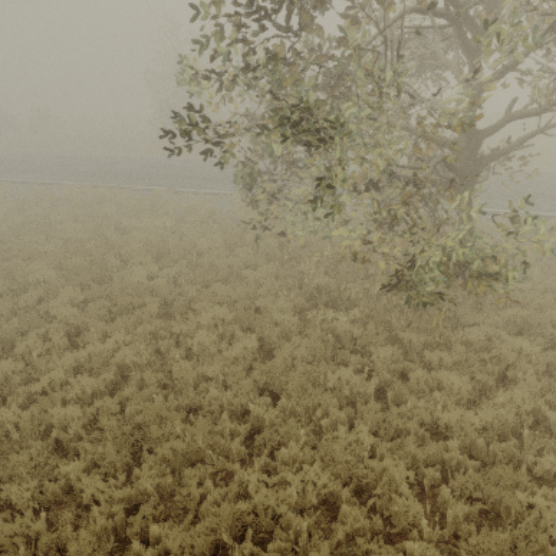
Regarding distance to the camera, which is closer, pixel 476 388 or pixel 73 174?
pixel 476 388

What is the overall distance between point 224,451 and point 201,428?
1.57 ft

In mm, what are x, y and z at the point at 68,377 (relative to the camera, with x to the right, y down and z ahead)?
(-3668, 1750, 8180)

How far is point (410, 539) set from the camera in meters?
5.20

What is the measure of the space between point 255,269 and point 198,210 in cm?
593

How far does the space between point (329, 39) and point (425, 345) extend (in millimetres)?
6610

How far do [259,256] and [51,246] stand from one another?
631 cm

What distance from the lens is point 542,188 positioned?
17377 millimetres

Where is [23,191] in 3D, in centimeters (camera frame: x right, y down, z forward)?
(-1192, -403, 2214)

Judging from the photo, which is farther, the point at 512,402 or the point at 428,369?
the point at 428,369

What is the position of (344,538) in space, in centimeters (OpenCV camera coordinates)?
(76, 297, 517)

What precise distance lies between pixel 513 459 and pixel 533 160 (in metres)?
21.7

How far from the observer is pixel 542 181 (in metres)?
18.4

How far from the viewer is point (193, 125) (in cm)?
664

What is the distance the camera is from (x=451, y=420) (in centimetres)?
621

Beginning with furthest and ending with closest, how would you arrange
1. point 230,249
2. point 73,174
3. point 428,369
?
point 73,174, point 230,249, point 428,369

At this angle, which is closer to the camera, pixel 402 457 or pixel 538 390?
pixel 402 457

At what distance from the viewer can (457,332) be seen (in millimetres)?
8711

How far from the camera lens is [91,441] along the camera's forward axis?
22.4ft

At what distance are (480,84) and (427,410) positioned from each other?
644 cm

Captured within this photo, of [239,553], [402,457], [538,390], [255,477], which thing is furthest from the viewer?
[538,390]

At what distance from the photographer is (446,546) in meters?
5.10

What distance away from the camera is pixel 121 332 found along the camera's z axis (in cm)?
890
